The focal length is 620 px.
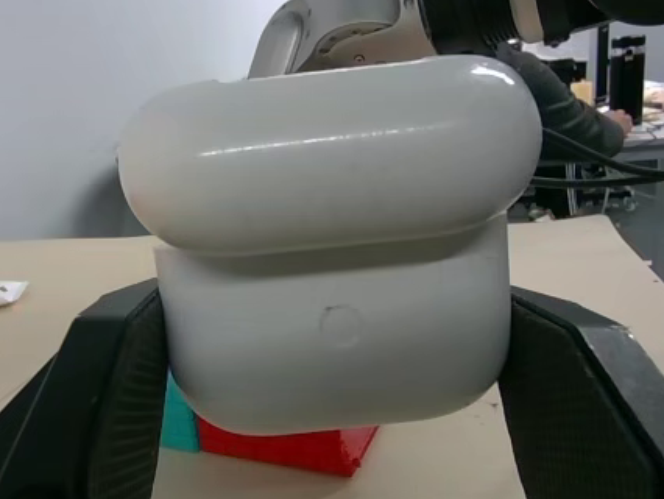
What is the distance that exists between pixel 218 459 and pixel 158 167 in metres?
0.248

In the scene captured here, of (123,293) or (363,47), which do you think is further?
(363,47)

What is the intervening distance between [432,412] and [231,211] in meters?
0.041

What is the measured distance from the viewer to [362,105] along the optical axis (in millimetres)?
77

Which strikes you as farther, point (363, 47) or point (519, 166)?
point (363, 47)

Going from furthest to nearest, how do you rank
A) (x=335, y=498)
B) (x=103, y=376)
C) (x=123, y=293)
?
(x=335, y=498) > (x=123, y=293) > (x=103, y=376)

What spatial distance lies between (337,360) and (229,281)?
0.018 meters

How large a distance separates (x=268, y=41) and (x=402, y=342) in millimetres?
248

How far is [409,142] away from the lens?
2.96 inches

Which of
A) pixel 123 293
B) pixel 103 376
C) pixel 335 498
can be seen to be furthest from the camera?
pixel 335 498

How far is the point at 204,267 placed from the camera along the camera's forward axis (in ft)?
0.272

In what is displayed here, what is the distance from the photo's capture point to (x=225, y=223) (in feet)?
0.250

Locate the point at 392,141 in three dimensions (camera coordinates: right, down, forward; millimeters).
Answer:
(7, -13, 75)

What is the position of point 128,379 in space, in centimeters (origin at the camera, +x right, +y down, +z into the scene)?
(-2.4, 1.6, 7.1)

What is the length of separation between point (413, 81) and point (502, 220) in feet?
0.077

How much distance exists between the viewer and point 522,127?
3.09 inches

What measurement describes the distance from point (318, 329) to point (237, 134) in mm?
28

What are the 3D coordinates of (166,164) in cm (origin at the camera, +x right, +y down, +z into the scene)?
(-2.1, -1.1, 7.5)

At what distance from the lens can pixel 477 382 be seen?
87mm

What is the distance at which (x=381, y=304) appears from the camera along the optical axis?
8.3 cm

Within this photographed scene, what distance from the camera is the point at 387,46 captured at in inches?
11.23

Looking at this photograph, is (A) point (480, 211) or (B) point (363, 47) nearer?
(A) point (480, 211)

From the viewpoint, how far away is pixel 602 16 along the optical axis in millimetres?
276
